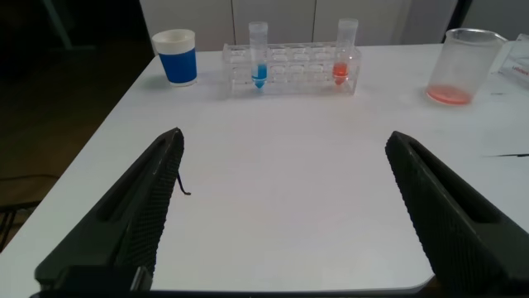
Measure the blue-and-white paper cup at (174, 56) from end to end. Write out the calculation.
Real span ≈ 10.6 cm
Endpoints: (173, 30), (176, 85)
Apparent span = √((176 − 173)² + (85 − 30)²) = 55 px
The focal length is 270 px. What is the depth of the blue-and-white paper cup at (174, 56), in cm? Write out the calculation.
Distance from the camera = focal length × real span / apparent span = 270 × 10.6 / 55 = 52.0 cm
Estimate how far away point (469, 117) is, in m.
0.423
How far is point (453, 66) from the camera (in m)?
0.419
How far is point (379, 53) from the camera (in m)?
0.629
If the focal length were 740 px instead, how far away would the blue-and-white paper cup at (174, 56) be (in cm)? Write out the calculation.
Distance from the camera = focal length × real span / apparent span = 740 × 10.6 / 55 = 142.6 cm
